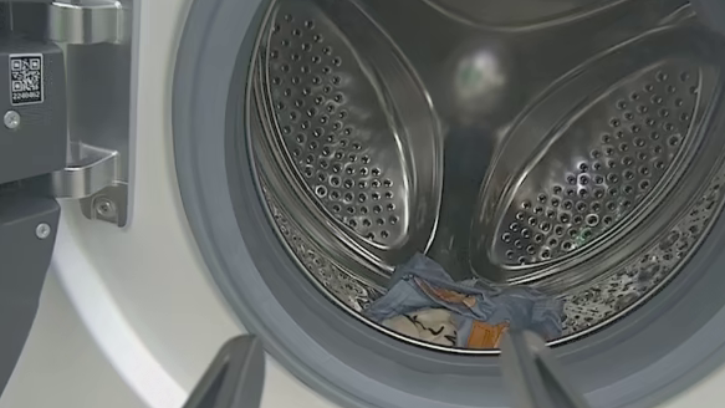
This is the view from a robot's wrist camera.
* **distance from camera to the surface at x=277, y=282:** 32cm
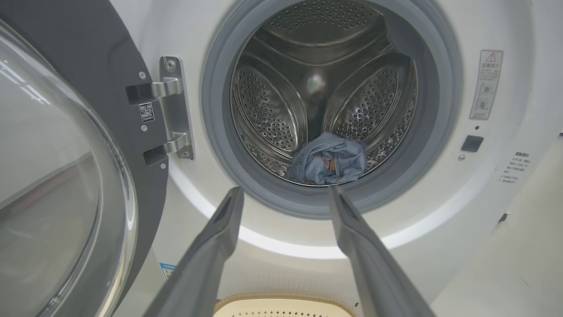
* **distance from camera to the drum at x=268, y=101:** 54cm
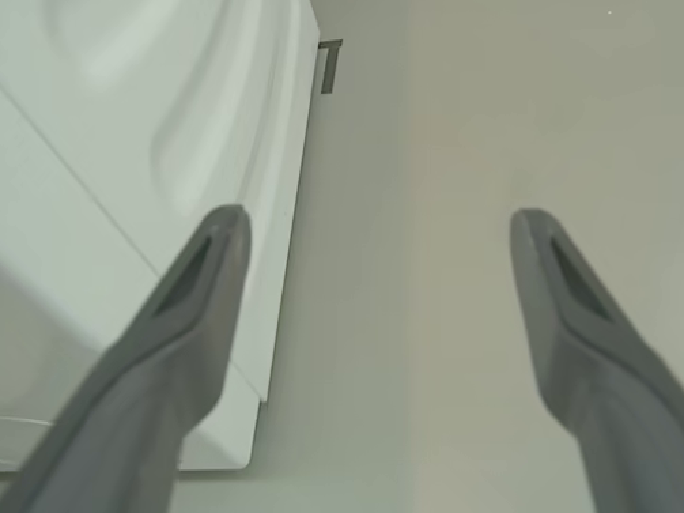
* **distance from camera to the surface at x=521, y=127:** 56cm
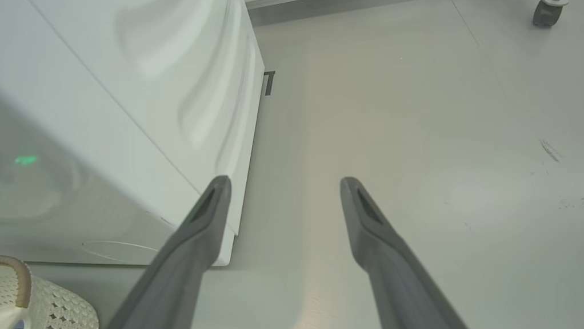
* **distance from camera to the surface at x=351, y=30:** 67cm
